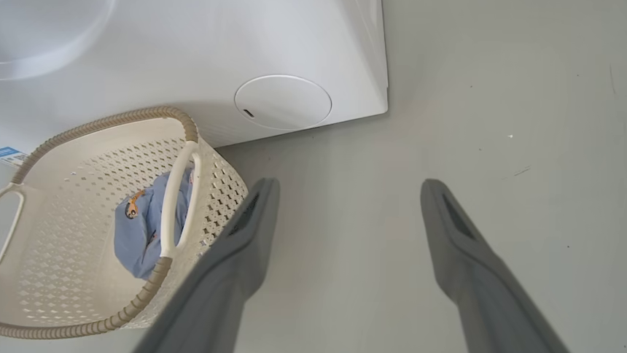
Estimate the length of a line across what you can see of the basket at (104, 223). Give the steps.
Physical span: about 26.4 cm
Endpoints: (1, 335), (195, 126)
Apparent span = sqrt((195 - 1)^2 + (335 - 126)^2) = 285 px
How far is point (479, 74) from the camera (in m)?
0.42
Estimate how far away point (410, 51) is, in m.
0.47
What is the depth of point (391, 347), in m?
0.32
